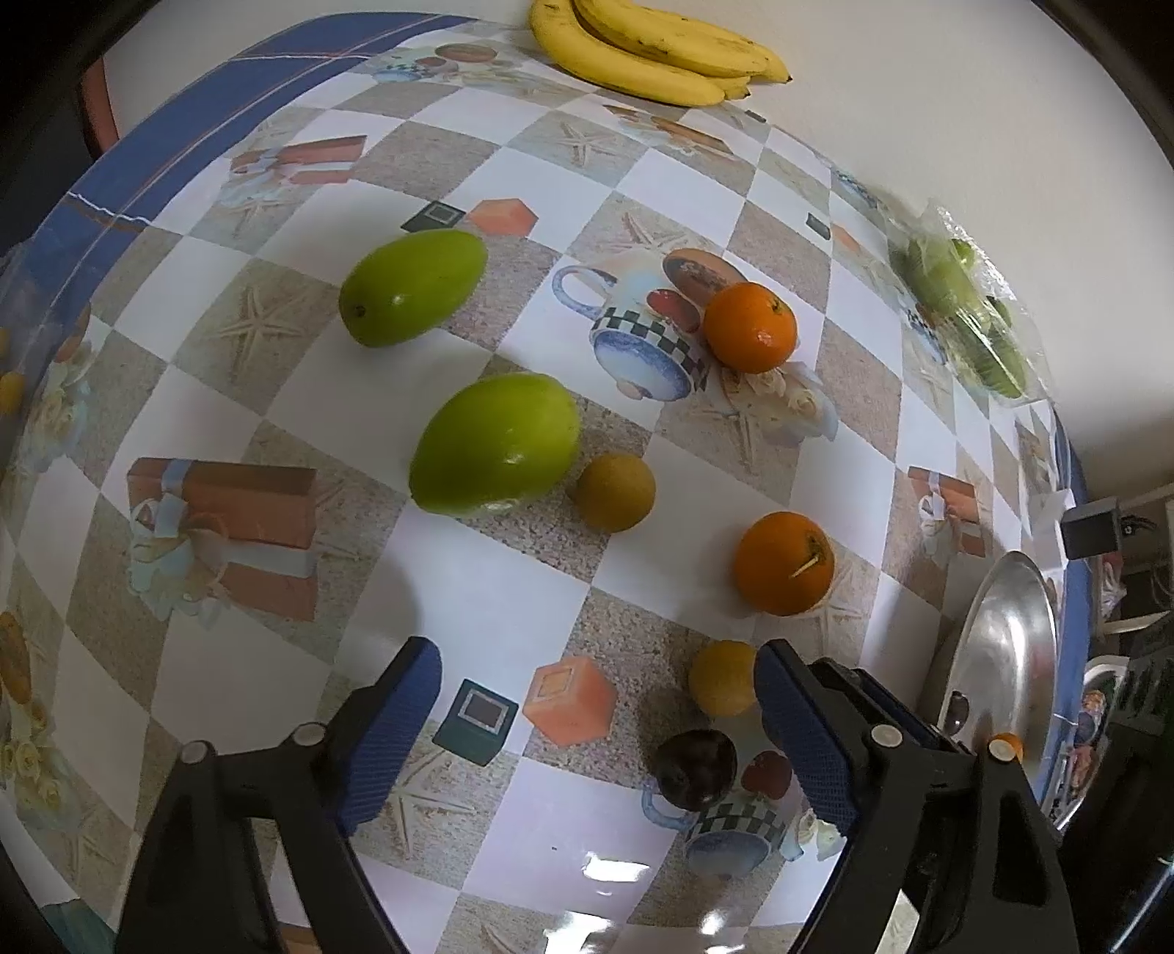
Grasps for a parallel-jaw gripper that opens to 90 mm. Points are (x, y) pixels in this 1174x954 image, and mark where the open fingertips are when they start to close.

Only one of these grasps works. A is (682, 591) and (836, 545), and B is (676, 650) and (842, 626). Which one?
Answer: A

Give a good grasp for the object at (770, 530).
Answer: [[756, 488], [779, 644]]

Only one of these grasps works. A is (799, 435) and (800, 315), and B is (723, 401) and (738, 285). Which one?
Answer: B

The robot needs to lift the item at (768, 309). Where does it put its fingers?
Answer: [[687, 290], [788, 393]]

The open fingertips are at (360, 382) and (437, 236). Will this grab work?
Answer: Yes

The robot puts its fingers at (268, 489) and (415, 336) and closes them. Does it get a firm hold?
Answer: No

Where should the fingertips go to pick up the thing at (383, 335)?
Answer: [[352, 369], [496, 257]]

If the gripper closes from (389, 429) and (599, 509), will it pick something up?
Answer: Yes

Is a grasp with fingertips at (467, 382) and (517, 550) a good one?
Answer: Yes

